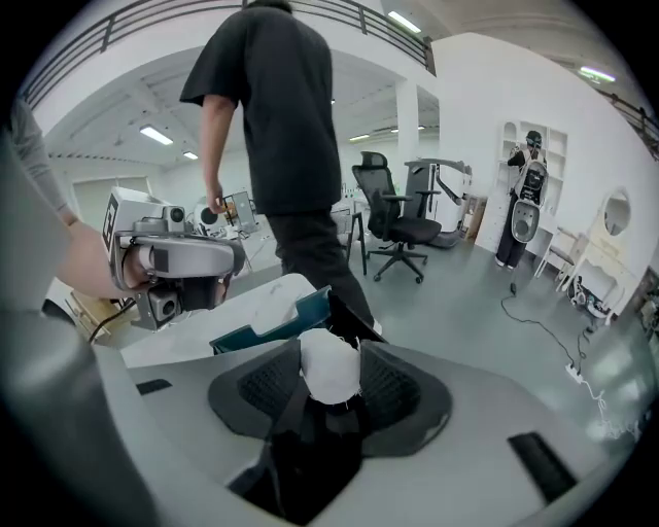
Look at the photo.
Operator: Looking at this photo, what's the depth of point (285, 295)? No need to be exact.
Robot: 23 cm.
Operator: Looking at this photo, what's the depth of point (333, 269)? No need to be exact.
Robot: 58 cm.
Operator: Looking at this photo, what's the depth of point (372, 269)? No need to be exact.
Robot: 150 cm.
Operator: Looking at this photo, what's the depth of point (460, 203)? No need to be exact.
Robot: 143 cm.
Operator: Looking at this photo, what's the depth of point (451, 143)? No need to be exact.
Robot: 182 cm.
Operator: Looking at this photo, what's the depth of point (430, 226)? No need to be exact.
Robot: 117 cm.
